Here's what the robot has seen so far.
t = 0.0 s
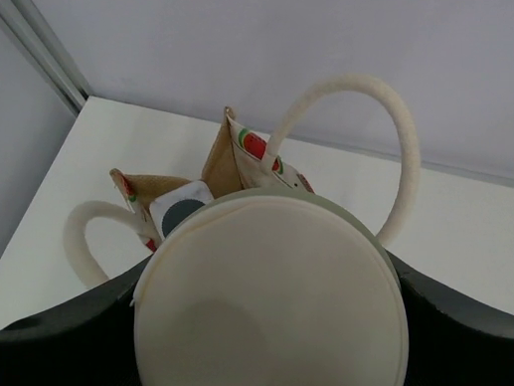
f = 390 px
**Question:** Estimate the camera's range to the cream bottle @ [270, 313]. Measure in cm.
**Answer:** 8.0 centimetres

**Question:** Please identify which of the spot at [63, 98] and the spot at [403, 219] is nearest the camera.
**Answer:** the spot at [403, 219]

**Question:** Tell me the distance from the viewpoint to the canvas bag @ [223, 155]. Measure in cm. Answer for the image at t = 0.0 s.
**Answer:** 33.3 centimetres

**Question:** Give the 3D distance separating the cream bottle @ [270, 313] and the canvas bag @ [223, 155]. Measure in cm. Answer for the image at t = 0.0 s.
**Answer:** 26.1 centimetres

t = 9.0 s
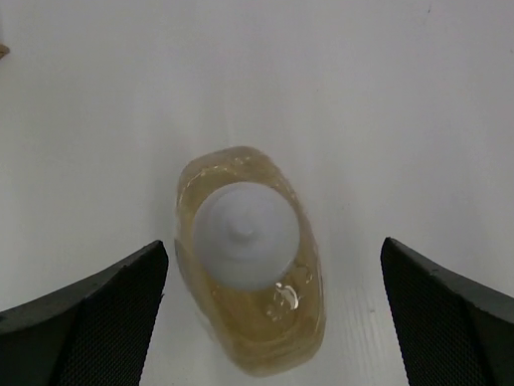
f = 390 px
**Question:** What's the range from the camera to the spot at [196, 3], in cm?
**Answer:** 34.8 centimetres

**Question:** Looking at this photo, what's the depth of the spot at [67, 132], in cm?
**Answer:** 31.5 centimetres

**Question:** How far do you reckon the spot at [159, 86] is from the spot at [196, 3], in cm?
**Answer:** 8.7 centimetres

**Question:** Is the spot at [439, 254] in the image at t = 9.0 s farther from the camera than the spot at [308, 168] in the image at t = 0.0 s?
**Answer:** no

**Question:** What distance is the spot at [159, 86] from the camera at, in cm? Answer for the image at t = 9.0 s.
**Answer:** 32.6 centimetres

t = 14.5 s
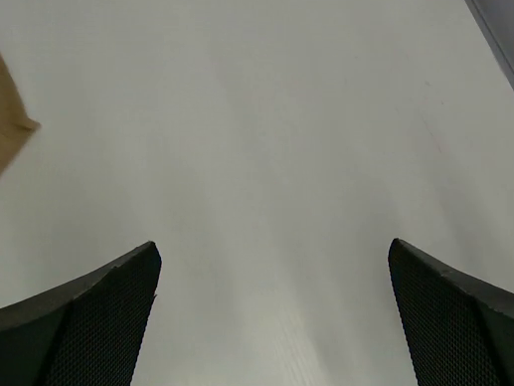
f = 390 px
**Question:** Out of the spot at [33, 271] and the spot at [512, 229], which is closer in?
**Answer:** the spot at [33, 271]

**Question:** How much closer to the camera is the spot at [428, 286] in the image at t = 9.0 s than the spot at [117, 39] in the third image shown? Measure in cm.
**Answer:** 35.0 centimetres

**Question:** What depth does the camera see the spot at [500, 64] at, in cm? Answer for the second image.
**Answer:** 32.8 centimetres

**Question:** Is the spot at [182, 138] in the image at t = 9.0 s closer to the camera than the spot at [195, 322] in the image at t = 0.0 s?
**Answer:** no

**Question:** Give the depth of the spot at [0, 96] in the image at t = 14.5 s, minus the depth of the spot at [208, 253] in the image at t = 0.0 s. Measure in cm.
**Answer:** 24.4 centimetres

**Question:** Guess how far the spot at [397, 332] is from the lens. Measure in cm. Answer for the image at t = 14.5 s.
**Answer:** 41.5 centimetres

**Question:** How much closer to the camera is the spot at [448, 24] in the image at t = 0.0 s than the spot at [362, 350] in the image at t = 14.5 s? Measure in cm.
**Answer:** 9.7 centimetres

